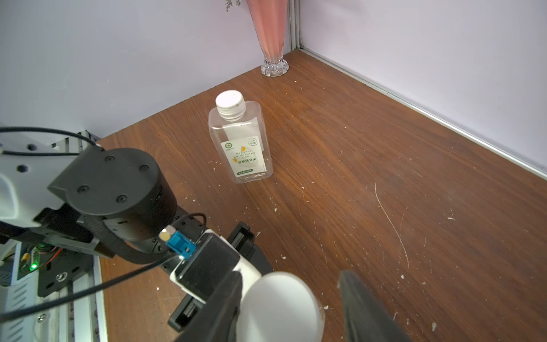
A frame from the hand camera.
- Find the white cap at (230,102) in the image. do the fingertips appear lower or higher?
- lower
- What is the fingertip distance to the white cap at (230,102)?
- 23.6 centimetres
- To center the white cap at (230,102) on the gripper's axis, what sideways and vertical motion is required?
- 7.5 centimetres left; 5.0 centimetres up
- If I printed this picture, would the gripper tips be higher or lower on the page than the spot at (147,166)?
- lower
